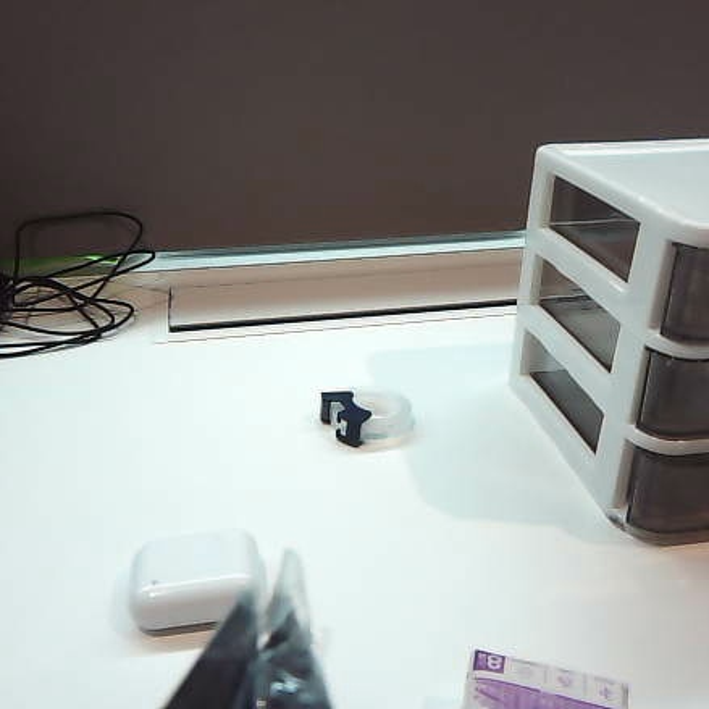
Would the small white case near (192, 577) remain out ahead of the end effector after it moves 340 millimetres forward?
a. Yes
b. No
b

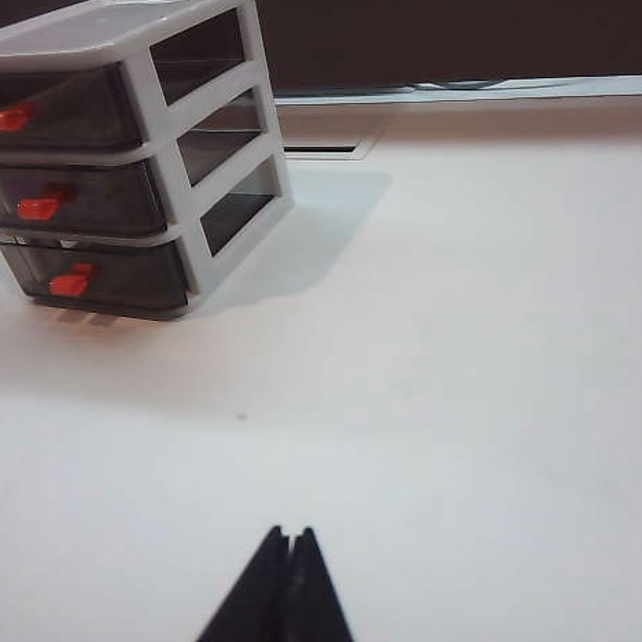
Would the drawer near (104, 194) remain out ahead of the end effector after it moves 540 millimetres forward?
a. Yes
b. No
b

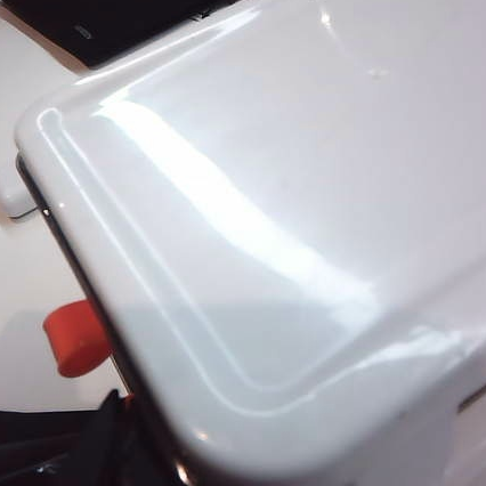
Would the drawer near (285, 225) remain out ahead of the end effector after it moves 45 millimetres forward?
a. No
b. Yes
a

